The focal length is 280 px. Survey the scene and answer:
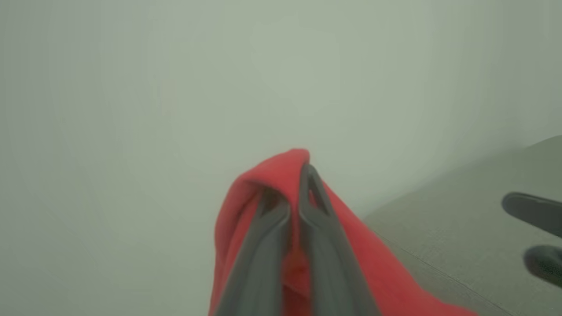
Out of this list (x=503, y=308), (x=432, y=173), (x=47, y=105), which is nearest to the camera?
(x=503, y=308)

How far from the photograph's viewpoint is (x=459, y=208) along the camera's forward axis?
56.8 cm

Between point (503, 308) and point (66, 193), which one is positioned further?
point (66, 193)

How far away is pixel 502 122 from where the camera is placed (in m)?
0.958

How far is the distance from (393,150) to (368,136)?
0.106 m

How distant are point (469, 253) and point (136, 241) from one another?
59.8cm

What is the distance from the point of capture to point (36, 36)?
0.405 meters

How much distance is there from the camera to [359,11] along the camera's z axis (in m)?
0.599

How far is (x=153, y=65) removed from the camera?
1.570 feet

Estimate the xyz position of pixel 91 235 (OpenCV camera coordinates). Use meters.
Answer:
(-0.335, 0.138, 0.514)

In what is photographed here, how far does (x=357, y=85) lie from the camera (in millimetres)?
661

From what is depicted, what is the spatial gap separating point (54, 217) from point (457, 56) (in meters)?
1.009

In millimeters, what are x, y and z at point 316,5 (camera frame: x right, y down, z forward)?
(74, -311, 558)

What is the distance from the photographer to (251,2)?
1.670ft

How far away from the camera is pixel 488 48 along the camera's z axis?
80.6cm

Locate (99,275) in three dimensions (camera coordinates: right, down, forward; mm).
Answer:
(-336, 218, 539)

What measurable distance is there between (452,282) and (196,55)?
56.6 centimetres

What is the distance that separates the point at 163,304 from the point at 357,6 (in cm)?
76.6

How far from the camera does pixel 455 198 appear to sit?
616 millimetres

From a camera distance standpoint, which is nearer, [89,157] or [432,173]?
[89,157]

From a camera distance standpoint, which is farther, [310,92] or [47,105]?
[310,92]

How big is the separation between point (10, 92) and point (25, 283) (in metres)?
0.323

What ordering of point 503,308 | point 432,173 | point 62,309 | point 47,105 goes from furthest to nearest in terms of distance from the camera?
point 432,173, point 62,309, point 47,105, point 503,308
